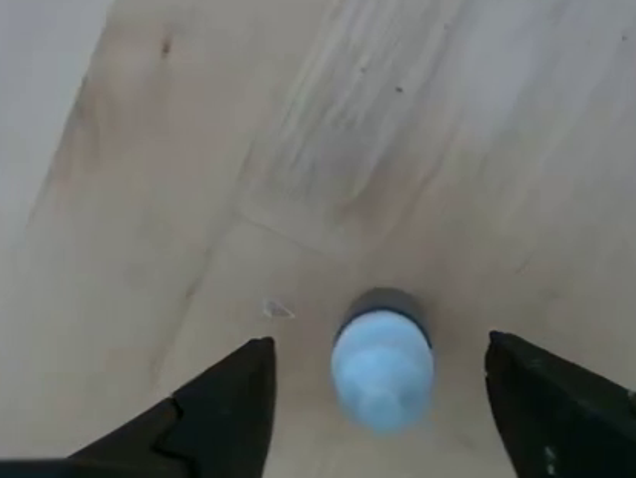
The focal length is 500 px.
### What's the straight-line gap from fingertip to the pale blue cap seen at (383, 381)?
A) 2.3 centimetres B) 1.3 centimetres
A

